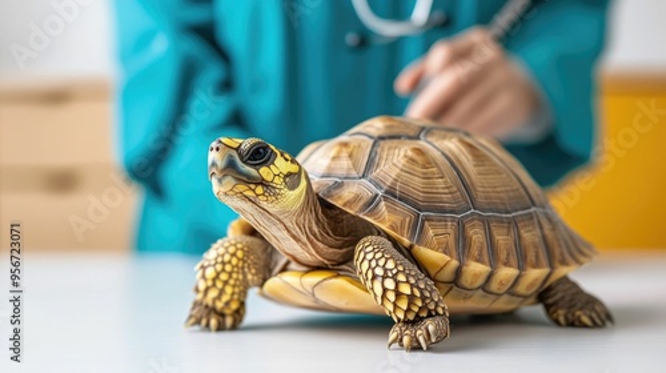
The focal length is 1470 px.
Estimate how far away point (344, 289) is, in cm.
85.4
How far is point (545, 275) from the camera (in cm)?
90.8
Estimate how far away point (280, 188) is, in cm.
82.6
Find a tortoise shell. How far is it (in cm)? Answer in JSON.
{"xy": [438, 217], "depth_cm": 86.0}
